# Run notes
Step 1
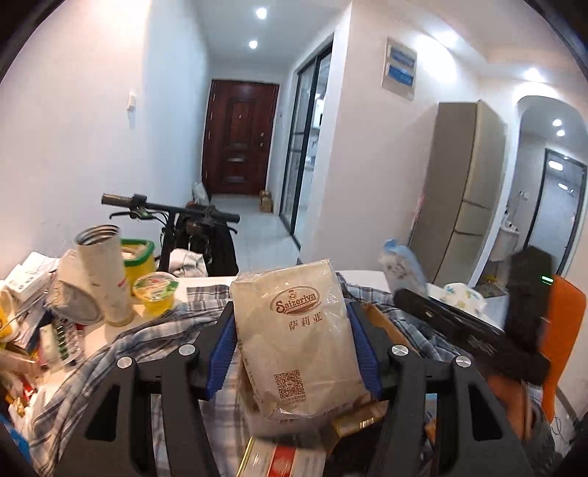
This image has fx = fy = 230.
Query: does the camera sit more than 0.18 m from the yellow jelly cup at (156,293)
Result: yes
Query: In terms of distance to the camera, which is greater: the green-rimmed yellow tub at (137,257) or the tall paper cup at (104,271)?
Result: the green-rimmed yellow tub
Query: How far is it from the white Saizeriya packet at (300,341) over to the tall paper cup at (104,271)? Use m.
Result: 0.328 m
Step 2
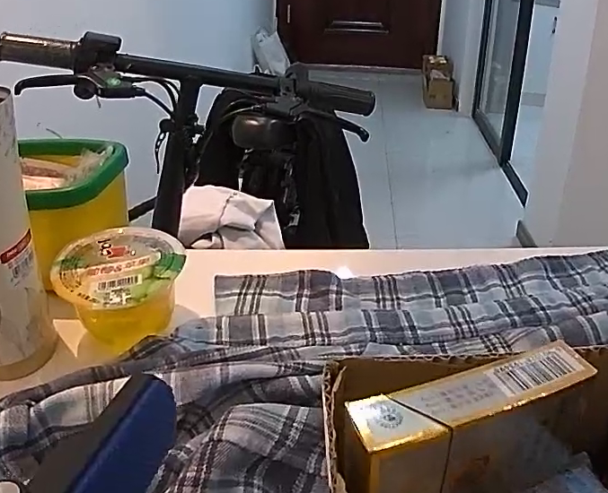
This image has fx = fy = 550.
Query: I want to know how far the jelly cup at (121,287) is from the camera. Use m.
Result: 0.314 m
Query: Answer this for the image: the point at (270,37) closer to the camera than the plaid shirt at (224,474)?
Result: no
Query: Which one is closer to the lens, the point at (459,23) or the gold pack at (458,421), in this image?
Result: the gold pack at (458,421)
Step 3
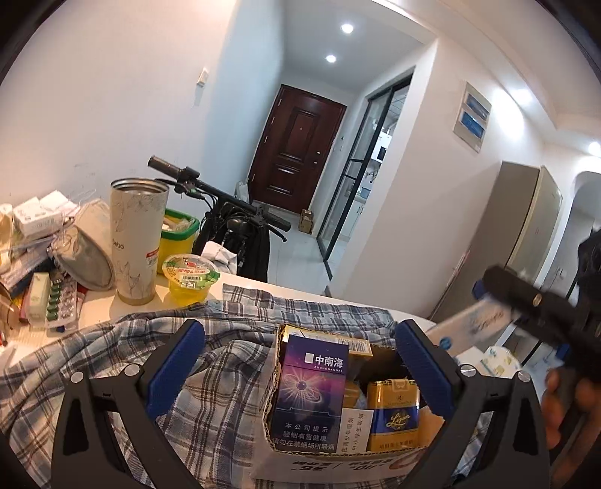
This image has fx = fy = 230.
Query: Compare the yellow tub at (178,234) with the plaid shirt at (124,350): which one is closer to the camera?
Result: the plaid shirt
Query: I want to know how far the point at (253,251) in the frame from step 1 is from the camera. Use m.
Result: 2.260 m
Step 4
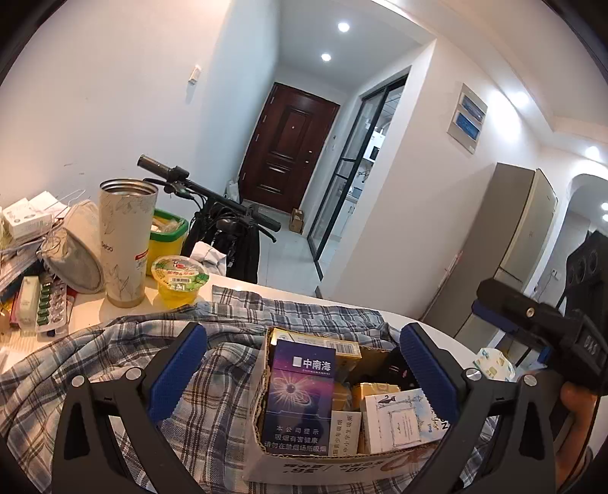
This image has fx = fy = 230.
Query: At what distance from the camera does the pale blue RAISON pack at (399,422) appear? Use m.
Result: 0.147 m
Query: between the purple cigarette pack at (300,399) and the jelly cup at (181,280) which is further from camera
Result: the jelly cup
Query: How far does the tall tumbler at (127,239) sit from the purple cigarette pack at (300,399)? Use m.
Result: 0.254 m
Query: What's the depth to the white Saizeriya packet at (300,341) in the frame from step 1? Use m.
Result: 0.100 m
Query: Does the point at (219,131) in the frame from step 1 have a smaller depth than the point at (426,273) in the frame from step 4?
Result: no
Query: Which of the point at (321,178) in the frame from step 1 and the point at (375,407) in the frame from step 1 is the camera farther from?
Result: the point at (321,178) in the frame from step 1
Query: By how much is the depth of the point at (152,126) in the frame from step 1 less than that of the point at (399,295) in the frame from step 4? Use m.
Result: 0.583 m
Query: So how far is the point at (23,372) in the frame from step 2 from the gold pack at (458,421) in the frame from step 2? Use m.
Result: 0.283 m
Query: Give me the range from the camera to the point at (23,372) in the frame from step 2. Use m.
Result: 0.321 m
